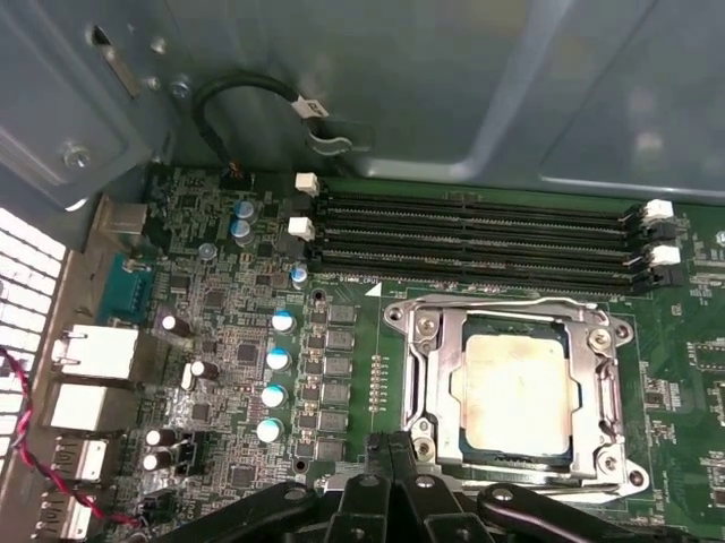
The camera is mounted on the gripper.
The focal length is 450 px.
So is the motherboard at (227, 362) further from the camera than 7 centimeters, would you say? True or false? true
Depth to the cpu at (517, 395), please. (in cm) It's 16.9 centimeters away.
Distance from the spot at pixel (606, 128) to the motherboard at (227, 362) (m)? My estimate is 0.169 meters.
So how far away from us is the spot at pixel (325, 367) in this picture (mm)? I'd say 172 millimeters.
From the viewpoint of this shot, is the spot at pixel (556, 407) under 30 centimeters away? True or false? true
